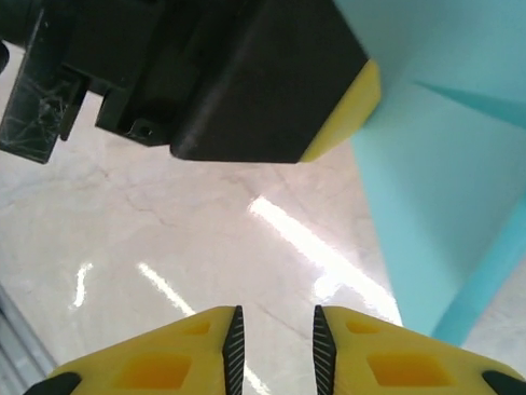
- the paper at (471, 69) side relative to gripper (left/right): right
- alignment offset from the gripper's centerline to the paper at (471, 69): right 0.062m, up 0.041m
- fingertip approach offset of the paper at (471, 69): 0.067m
